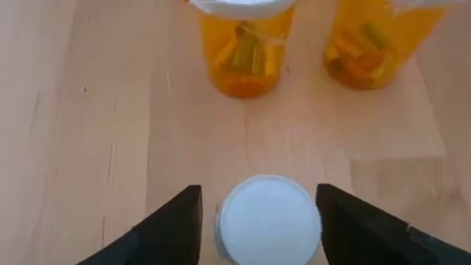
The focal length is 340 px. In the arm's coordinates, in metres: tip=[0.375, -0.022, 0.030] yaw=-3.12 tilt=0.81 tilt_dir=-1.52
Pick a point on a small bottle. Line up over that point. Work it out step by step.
Small bottle: pixel (268, 224)
Where the gripper would land: (268, 202)
Gap right in the image ≈ -0.001 m
Gap up in the image ≈ -0.013 m
Image right, in the arm's axes = (cos(yaw), sin(yaw)) = (cos(-3.12), sin(-3.12)) = (-1.000, -0.022)
Image up, in the arm's axes = (-sin(yaw), cos(yaw)) = (0.022, -1.000)
Move = gap right · image right + gap up · image up = -0.001 · (-1.000, -0.022) + (-0.013) · (0.022, -1.000) = (0.001, 0.013) m
New position = tip + move = (0.375, -0.022) + (0.001, 0.013) = (0.376, -0.009) m
Length of the move = √(0.001² + 0.013²) = 0.013 m
Lined up already (within 0.02 m)? 0.013 < 0.02, so yes
